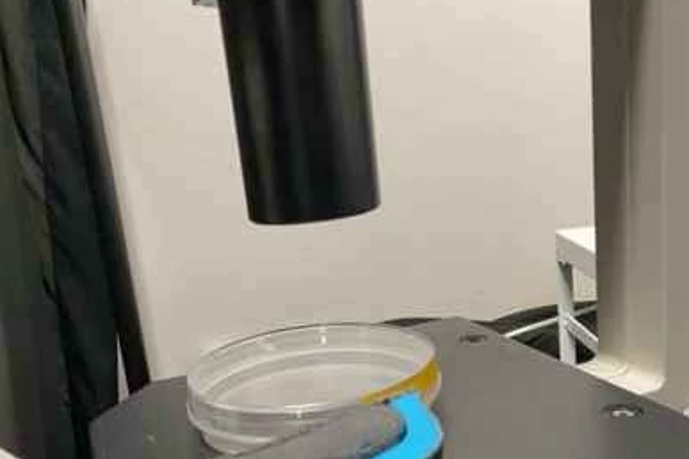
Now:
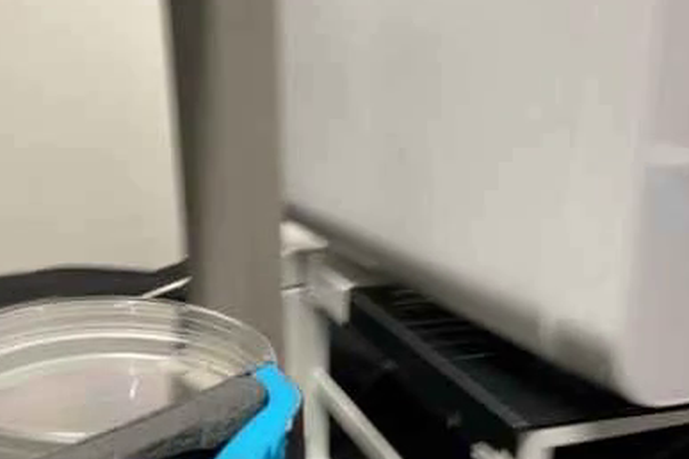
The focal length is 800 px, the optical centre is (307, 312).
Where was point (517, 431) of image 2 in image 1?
out of view
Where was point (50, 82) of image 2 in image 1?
[396, 156]
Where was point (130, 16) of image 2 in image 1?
[468, 87]
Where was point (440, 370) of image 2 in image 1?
out of view
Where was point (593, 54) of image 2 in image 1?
out of view
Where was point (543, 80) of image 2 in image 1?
out of view
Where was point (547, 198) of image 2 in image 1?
out of view
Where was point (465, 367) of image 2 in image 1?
out of view
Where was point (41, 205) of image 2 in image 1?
[387, 267]
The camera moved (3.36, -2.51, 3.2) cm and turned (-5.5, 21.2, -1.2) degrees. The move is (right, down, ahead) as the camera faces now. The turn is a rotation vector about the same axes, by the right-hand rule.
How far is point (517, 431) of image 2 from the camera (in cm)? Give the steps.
Same point in image 1: out of view, so can't triangulate
Depth by eye ≈ 27.5 cm
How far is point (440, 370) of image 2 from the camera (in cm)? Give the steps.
Same point in image 1: out of view, so can't triangulate
Depth by eye ≈ 31.5 cm
